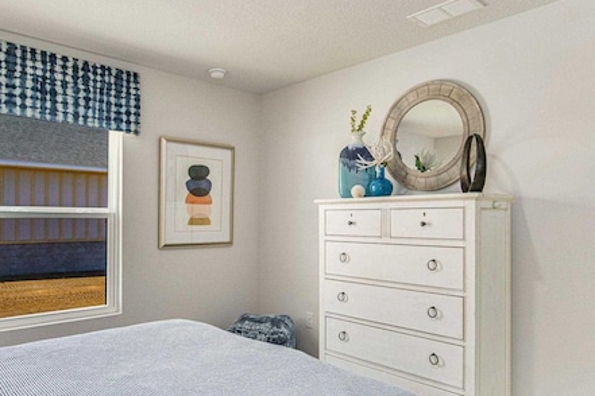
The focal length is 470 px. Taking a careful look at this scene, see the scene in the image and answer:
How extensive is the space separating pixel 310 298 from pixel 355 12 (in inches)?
84.6

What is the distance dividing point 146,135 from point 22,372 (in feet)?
7.32

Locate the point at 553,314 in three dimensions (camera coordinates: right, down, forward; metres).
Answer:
(1.34, 0.62, 2.59)

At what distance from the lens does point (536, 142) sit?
270 cm

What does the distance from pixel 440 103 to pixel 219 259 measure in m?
2.08

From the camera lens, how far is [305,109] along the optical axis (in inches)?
154

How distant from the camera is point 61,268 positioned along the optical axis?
309 centimetres

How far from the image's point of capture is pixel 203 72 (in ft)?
11.9

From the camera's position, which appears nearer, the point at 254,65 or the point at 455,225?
the point at 455,225

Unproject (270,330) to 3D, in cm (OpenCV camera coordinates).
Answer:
(-21, 101, 350)

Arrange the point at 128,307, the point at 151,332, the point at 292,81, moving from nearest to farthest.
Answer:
the point at 151,332, the point at 128,307, the point at 292,81

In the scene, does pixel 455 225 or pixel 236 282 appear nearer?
pixel 455 225

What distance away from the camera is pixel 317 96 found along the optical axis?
3.84 meters

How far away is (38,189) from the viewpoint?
299cm

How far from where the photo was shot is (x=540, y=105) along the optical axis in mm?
2700

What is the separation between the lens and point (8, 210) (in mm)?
2818

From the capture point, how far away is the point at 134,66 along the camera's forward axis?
342 cm

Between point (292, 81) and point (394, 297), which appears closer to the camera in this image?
point (394, 297)

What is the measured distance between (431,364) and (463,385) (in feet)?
0.61

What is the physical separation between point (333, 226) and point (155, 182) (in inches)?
56.4

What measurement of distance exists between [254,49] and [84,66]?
1152 millimetres

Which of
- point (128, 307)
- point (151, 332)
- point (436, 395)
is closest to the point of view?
point (151, 332)

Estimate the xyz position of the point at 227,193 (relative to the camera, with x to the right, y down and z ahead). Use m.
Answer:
(-0.60, -0.04, 3.98)
